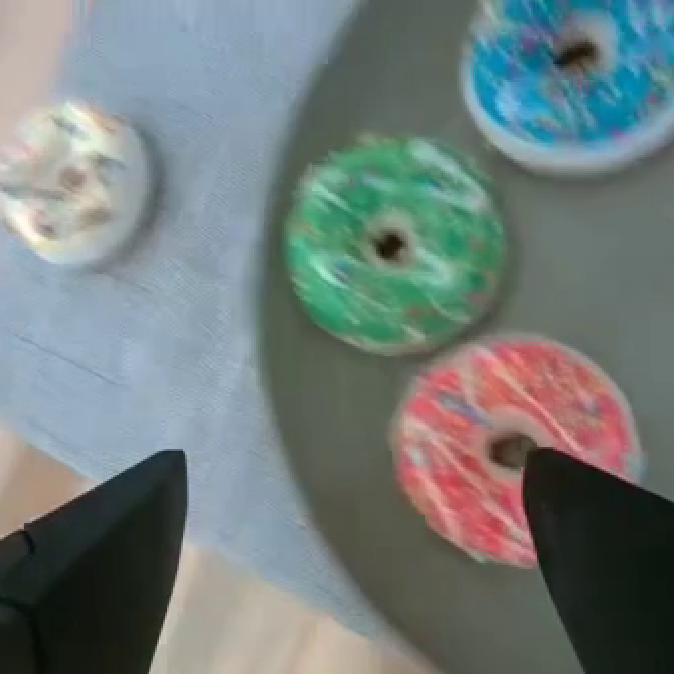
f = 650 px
### If a scanner read the photo column by column starting from the left, which would it reach first: the red donut at pixel x=512, y=395 or the green donut at pixel x=397, y=244?
the green donut

### Starting at the green donut at pixel x=397, y=244 in the picture, which horizontal direction leads toward the red donut at pixel x=512, y=395, left or right?
right

### Turn the image a quarter turn anticlockwise: which of the red donut at pixel x=512, y=395 or the green donut at pixel x=397, y=244 is then nearer the right-hand edge?
the red donut

